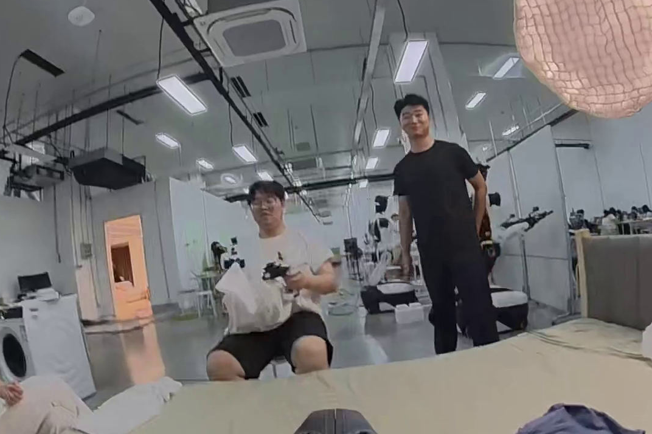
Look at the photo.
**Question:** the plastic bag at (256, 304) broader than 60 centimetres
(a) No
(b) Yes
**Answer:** (a) No

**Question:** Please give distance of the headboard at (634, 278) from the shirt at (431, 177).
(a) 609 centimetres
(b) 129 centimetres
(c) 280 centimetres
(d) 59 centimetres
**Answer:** (b) 129 centimetres

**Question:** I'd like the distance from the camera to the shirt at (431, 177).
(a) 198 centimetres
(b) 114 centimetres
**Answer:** (a) 198 centimetres

